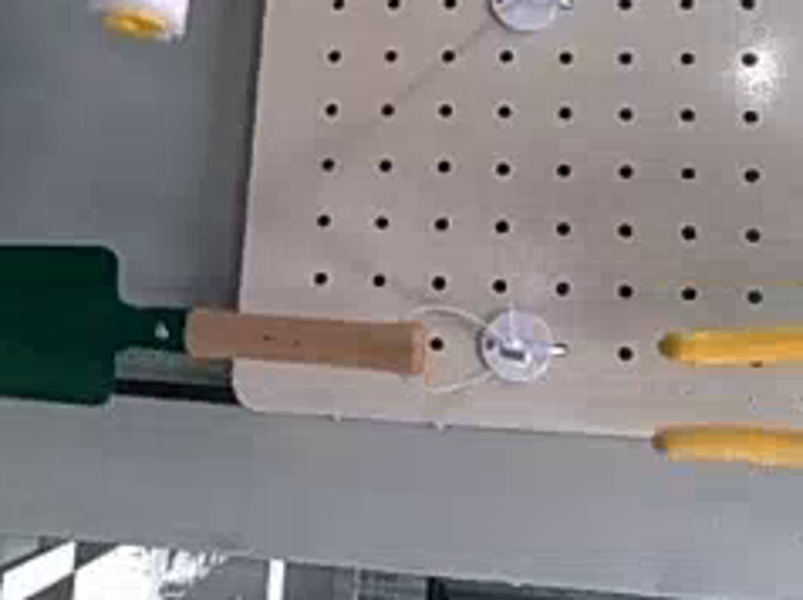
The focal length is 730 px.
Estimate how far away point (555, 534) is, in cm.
35.9
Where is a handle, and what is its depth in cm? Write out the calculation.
Location: (359, 345)
Edges: (186, 335), (422, 348)
Span in the image = sqrt((422 - 186)^2 + (348 - 335)^2) = 236 px
Physical span ≈ 8.7 cm
Depth = focal length * physical span / span in the image = 730 * 8.7 / 236 = 26.9 cm
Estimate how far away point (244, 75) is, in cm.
41.4
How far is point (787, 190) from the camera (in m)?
0.341
